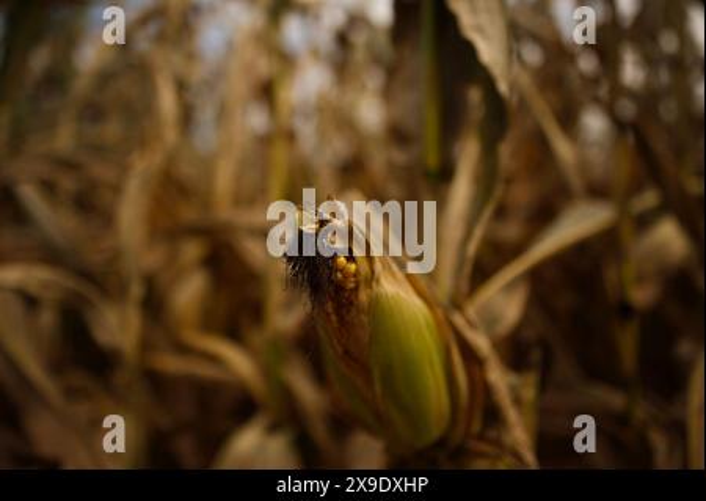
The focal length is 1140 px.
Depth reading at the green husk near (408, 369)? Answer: 72.0 cm
